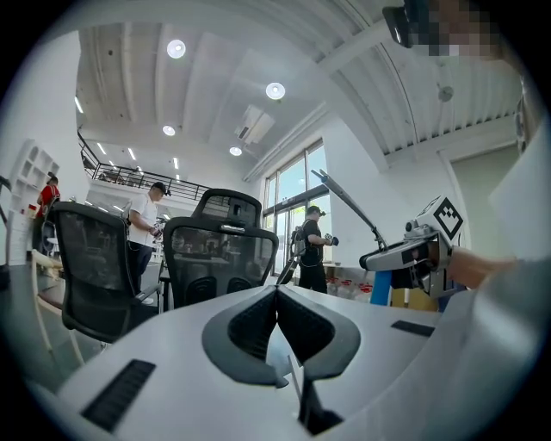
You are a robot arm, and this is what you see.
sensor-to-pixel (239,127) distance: 3.93 meters
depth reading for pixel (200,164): 4.76 meters
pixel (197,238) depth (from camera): 0.46 meters
